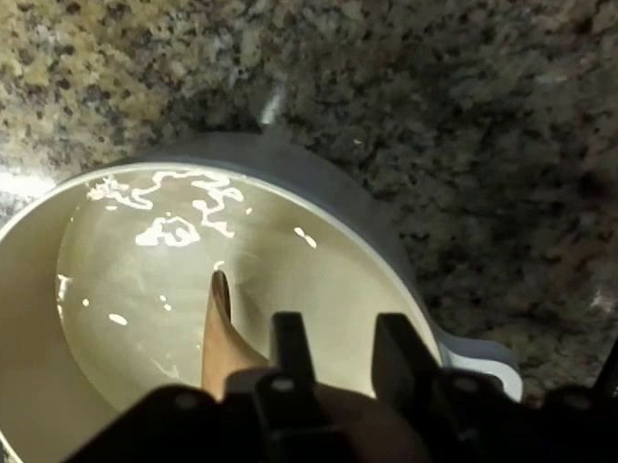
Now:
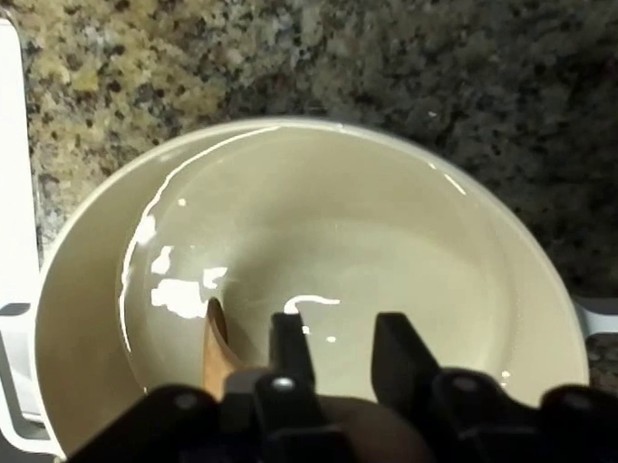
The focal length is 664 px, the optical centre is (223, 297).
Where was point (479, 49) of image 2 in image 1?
[404, 87]
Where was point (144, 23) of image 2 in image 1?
[93, 27]
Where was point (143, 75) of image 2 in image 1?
[91, 76]
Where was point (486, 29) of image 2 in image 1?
[411, 69]
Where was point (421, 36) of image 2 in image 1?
[351, 69]
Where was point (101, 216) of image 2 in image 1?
[37, 221]
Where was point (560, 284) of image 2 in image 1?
[428, 331]
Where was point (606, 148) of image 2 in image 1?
[511, 189]
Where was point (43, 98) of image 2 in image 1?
out of view
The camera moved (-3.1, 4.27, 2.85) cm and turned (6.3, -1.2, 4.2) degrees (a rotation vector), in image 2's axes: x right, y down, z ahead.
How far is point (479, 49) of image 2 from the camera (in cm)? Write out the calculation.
In image 1: (404, 87)
Lens distortion: small
With the camera's turn undone = (404, 87) rotated by (-6.3, 1.2, -4.2) degrees = (401, 151)
Shift in y = 151 − 49 = 102 px
Pixels from centre = 151 − 297 = -146 px
Depth = (focal length × move down − pixels from centre × move ahead) / shift = (664 × 4.27 − (-146) × 2.85) / 102 = (2835.28 − (-416.1)) / 102 = 3251.38 / 102 = 31.9 cm
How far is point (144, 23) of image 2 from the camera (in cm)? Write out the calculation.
In image 1: (93, 27)
Lens distortion: small
With the camera's turn undone = (93, 27) rotated by (-6.3, 1.2, -4.2) degrees = (96, 119)
Shift in y = 119 − 23 = 96 px
Pixels from centre = 119 − 297 = -178 px
Depth = (focal length × move down − pixels from centre × move ahead) / shift = (664 × 4.27 − (-178) × 2.85) / 96 = (2835.28 − (-507.3)) / 96 = 3342.58 / 96 = 34.8 cm
